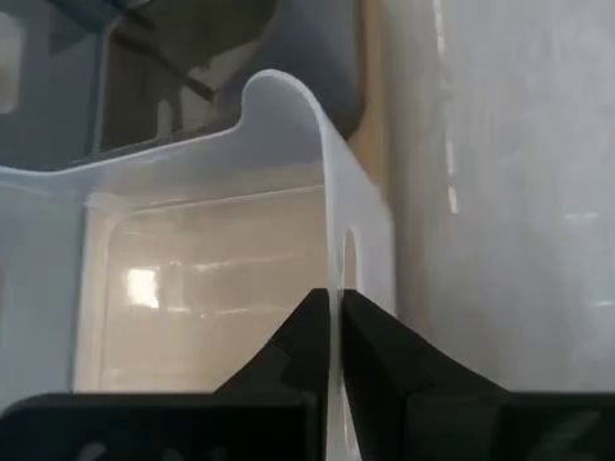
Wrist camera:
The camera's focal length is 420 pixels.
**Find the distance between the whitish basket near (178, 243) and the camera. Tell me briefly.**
About 8.9 inches.

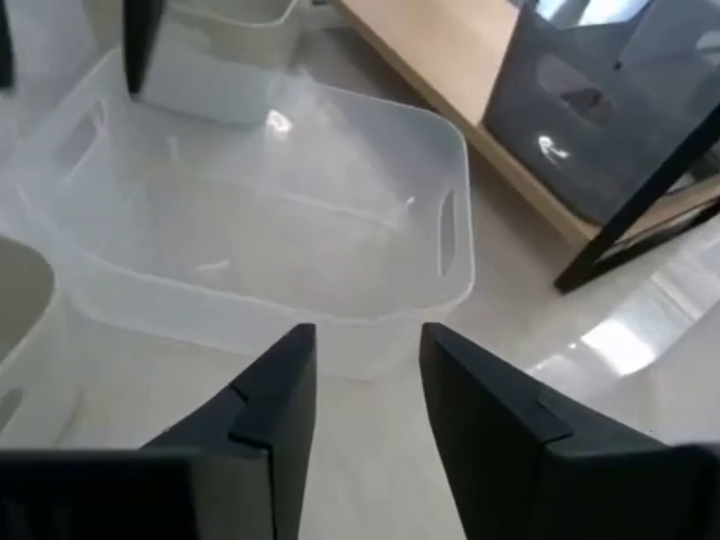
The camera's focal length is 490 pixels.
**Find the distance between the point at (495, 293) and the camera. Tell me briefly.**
About 12.4 inches.

